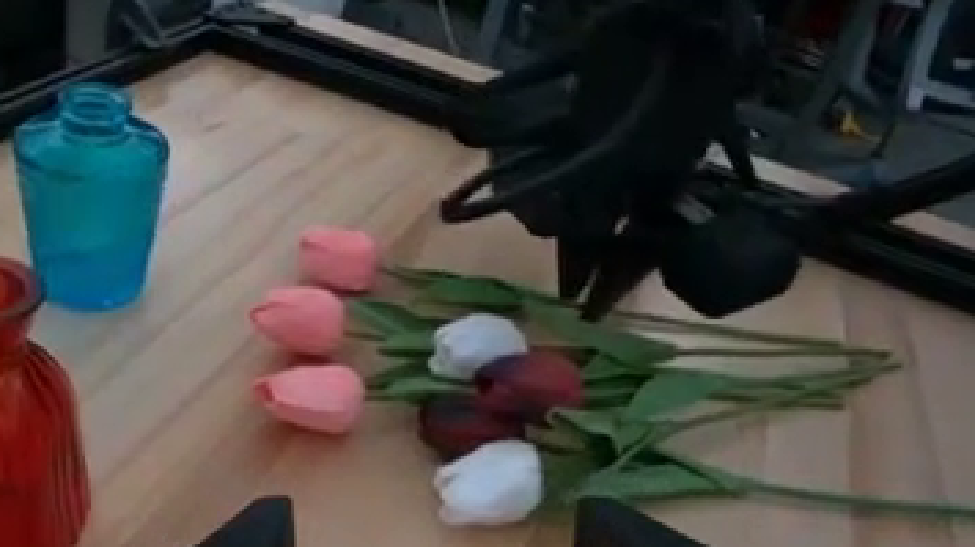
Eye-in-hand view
Held up as a printed transparency and seen from its reverse side, which side of the blue vase located at (x=89, y=149) would the dark maroon tulip located at (x=528, y=383) be on, left or right?
(A) left (B) right
-> A
Drag the blue vase located at (x=89, y=149) horizontally toward the nearest side edge of the frame. Which of its sides is at the front, left or right?
(A) right (B) left
-> B
Would the blue vase located at (x=89, y=149) have a bigger row number than the dark maroon tulip located at (x=528, y=383) in an image array where row 0 is the top?
(A) yes (B) no
-> B
